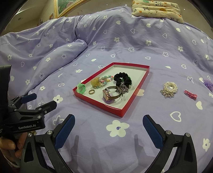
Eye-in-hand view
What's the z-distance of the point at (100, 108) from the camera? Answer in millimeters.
Close to 225 millimeters.
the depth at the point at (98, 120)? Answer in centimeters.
Looks like 17.2 centimeters.
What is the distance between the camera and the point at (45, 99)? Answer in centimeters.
Roughly 30.0 centimeters from the viewpoint.
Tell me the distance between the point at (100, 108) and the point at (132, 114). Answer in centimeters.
About 9.0 centimeters.
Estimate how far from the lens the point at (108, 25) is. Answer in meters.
Its depth is about 0.506 meters.
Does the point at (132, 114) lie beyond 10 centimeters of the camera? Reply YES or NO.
YES.
